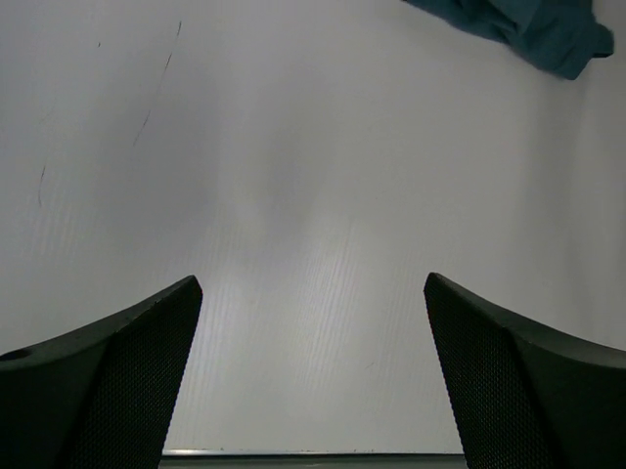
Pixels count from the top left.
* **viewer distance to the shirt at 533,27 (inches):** 13.1
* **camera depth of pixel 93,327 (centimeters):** 9.4
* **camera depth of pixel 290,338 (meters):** 0.313
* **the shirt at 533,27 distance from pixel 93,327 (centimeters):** 40.5
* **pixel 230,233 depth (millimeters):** 290
